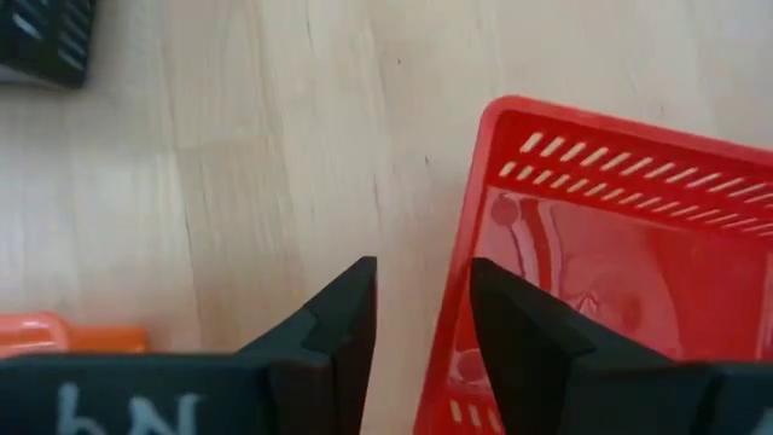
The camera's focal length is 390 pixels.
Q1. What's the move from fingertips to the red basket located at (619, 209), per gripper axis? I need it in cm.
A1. 9 to the right / 0 up / 6 forward

